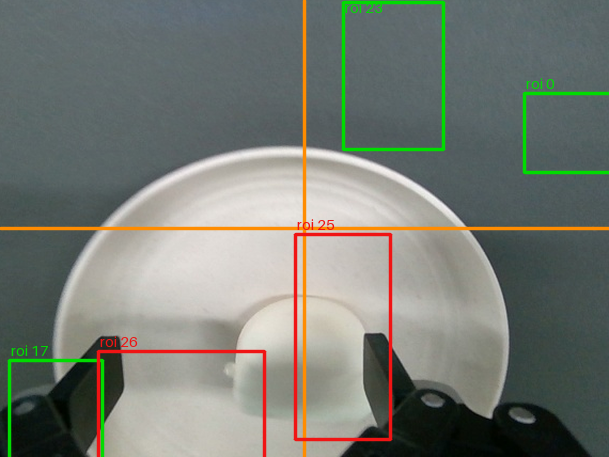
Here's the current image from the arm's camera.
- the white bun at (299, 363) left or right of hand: right
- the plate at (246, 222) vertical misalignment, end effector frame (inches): up: 2.1
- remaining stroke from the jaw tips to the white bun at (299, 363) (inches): 0.6
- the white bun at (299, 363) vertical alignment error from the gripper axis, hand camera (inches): down: 0.3
